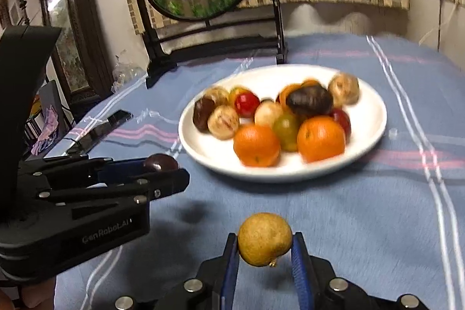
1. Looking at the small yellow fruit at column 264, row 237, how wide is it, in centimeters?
It measures about 2.6 centimeters.
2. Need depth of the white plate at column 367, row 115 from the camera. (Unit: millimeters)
The depth is 268 millimeters.
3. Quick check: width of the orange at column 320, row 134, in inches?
Maybe 1.7 inches.
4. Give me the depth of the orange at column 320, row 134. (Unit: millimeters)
Approximately 198 millimeters.
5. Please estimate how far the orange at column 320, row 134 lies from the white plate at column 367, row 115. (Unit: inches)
Approximately 4.5 inches.
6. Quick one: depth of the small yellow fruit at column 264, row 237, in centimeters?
Its depth is about 10.8 centimeters.
